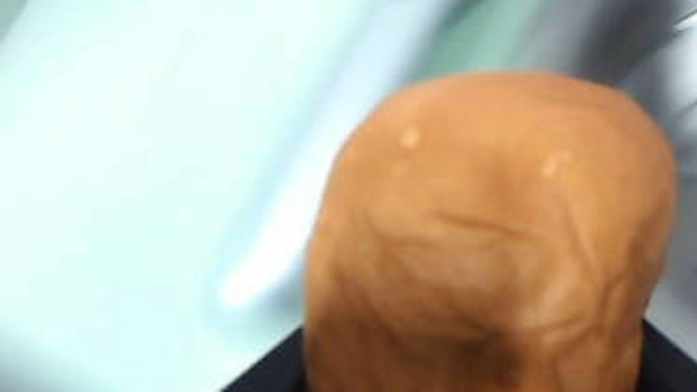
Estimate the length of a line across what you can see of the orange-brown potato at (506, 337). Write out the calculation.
Physical size: about 3.9 cm
Edge pixels: (306, 330), (639, 343)
Apparent size = sqrt((639 - 306)^2 + (343 - 330)^2) = 333 px
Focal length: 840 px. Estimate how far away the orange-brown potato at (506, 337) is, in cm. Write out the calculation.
Distance from the camera = focal length * physical size / apparent size = 840 * 3.9 / 333 = 9.8 cm
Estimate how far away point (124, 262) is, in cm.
26.7
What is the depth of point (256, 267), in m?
0.23
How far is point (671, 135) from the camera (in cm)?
24.6
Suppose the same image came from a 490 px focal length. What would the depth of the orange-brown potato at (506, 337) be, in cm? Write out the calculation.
Distance from the camera = focal length * physical size / apparent size = 490 * 3.9 / 333 = 5.7 cm
